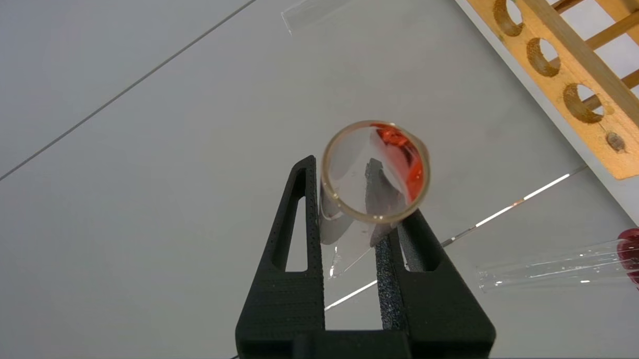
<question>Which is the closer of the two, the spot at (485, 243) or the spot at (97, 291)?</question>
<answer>The spot at (485, 243)</answer>
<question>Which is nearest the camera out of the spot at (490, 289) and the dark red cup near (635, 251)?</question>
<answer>The dark red cup near (635, 251)</answer>
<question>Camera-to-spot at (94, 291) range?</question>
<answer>449 mm</answer>
